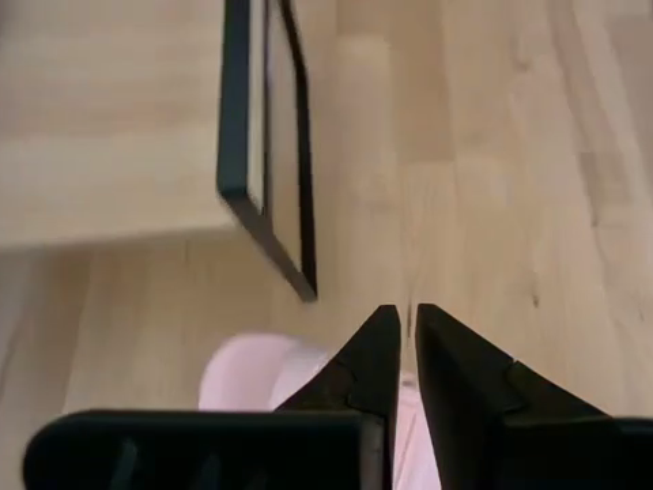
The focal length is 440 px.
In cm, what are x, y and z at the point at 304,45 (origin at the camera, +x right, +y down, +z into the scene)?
(-2.1, -19.2, 42.7)

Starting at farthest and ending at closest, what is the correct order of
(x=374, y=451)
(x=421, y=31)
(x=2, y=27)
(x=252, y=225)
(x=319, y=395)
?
(x=421, y=31) → (x=2, y=27) → (x=252, y=225) → (x=319, y=395) → (x=374, y=451)

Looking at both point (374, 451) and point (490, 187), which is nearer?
point (374, 451)

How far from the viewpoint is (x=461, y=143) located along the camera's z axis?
375 millimetres

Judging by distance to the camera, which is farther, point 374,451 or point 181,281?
point 181,281

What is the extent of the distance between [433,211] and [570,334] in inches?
5.42

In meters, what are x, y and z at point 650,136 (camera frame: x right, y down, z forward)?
(0.284, -0.095, 0.365)

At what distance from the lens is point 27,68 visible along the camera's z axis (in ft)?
0.83

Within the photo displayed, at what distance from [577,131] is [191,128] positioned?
12.80 inches

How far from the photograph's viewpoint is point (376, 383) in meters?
0.07

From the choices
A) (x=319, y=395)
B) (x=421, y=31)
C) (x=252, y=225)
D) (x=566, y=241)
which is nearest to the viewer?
(x=319, y=395)

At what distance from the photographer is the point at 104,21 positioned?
26.2 cm

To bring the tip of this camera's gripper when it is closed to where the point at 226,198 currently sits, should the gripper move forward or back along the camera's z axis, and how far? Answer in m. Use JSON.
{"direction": "forward", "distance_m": 0.053}

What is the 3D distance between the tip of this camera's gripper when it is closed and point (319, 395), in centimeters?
4.9

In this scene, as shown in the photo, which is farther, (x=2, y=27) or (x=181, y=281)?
(x=181, y=281)

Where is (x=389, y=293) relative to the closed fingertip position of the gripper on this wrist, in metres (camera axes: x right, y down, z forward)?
(0.031, 0.017, 0.224)

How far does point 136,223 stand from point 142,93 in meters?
0.08

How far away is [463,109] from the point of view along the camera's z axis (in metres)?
0.39

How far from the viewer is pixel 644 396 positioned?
29.0cm

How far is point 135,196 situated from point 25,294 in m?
0.21

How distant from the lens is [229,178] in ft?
0.53

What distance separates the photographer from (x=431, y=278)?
13.17 inches

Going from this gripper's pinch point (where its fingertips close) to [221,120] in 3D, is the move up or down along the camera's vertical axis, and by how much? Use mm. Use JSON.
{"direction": "up", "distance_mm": 67}

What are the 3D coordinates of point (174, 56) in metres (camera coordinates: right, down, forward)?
(-0.083, -0.103, 0.247)

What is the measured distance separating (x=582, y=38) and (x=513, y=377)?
46.2cm

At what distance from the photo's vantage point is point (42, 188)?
0.724 ft
